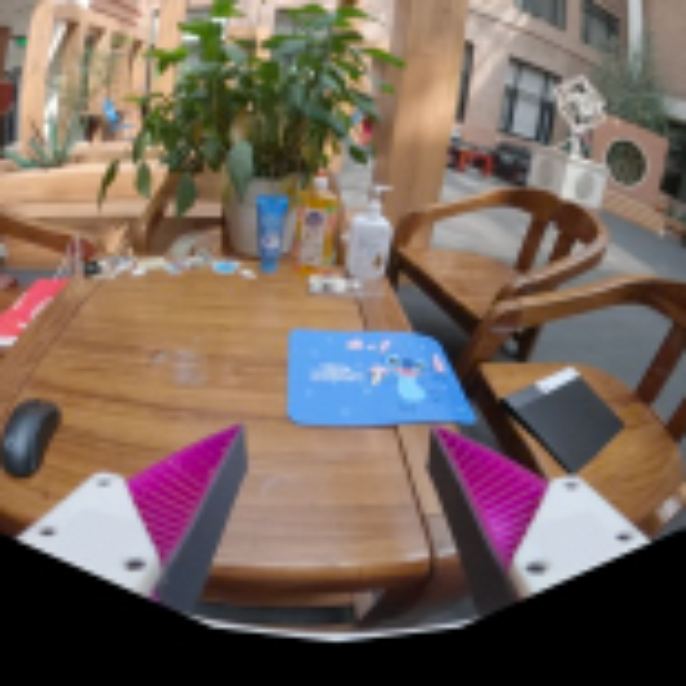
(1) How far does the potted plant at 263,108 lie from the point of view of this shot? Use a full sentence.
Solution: In camera coordinates, the potted plant at 263,108 has a depth of 39.7 inches.
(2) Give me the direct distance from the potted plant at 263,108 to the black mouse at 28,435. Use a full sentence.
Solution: The distance separating the potted plant at 263,108 and the black mouse at 28,435 is roughly 42.8 inches.
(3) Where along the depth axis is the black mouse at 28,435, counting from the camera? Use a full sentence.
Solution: Looking through the camera, the black mouse at 28,435 is about 12.4 inches away.
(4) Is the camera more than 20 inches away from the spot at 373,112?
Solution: yep
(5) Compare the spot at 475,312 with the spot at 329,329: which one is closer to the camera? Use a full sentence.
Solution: For the spot at 475,312 versus the spot at 329,329, closer to the camera is the spot at 329,329.
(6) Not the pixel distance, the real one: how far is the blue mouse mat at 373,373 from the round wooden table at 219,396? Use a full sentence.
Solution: The 3D distance between the blue mouse mat at 373,373 and the round wooden table at 219,396 comes to 8.5 inches.
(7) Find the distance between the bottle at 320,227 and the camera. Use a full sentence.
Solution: The bottle at 320,227 appears at a camera distance of 29.1 inches.
